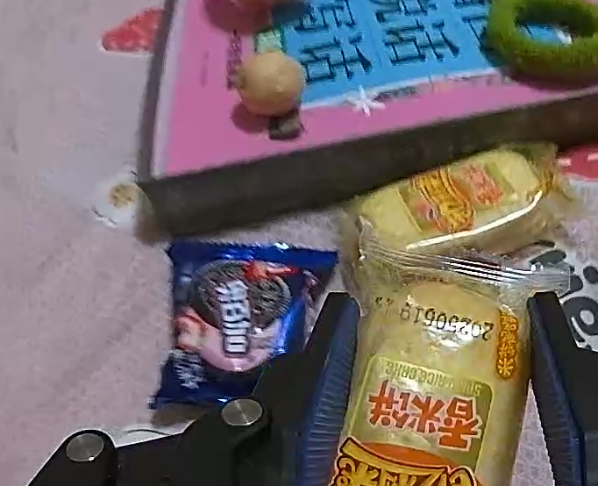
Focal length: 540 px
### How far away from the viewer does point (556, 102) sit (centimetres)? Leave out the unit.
20.7

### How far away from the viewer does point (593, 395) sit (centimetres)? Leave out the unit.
8.0

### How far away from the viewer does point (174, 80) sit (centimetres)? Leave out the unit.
30.2

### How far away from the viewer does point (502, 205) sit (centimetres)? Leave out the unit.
19.4

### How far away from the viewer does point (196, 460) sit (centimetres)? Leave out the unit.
7.8

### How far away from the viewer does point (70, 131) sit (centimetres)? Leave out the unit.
29.8

